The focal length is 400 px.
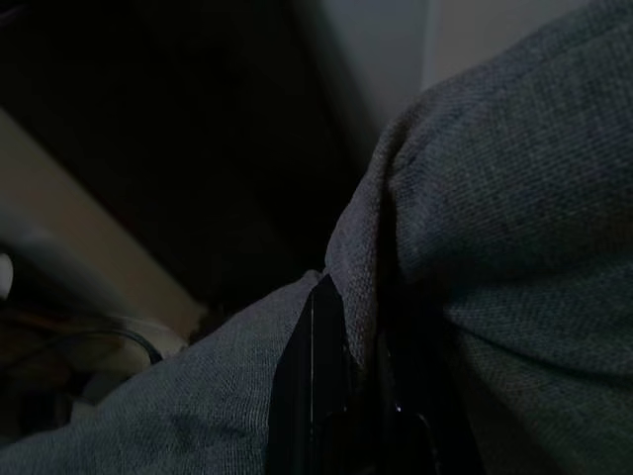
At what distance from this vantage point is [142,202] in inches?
32.12

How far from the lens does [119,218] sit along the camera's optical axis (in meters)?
0.87

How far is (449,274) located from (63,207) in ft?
2.94

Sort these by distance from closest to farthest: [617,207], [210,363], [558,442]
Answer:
1. [617,207]
2. [558,442]
3. [210,363]

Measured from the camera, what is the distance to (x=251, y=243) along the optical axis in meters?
0.83

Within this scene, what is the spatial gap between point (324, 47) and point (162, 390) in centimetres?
88.4

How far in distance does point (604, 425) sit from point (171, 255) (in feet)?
3.01

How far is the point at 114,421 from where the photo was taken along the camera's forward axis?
12.2cm

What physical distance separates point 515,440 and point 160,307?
93.5 cm

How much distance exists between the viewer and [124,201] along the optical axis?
838mm

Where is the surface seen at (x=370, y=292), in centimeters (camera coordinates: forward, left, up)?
(7.8, -1.0, -1.2)

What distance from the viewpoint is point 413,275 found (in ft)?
0.27

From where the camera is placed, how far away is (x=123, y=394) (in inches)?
5.13

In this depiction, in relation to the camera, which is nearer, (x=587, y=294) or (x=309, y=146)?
(x=587, y=294)

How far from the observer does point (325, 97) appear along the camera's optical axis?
3.085 ft

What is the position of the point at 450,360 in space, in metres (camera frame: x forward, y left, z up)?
(0.088, -0.030, -0.028)

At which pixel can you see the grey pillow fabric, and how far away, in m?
(496, 257), 0.068 m

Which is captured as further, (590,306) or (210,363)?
(210,363)
